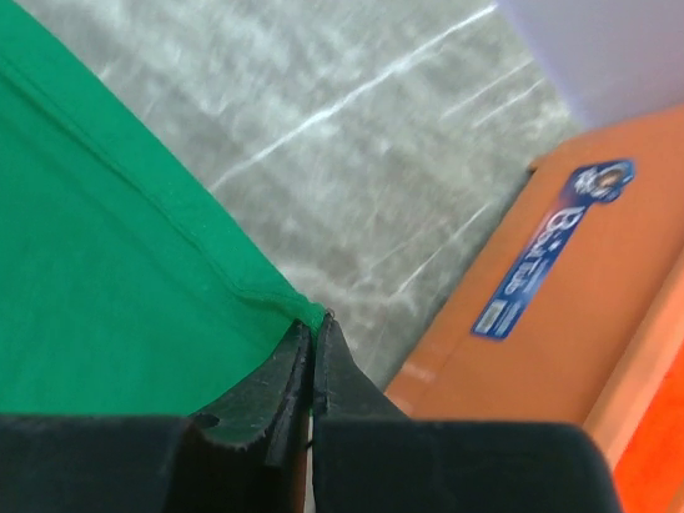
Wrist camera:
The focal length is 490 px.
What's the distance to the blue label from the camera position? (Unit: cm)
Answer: 25.4
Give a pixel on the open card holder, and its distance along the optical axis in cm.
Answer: no open card holder visible
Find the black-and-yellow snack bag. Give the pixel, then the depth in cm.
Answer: not in the image
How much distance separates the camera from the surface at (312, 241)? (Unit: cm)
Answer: 29.1
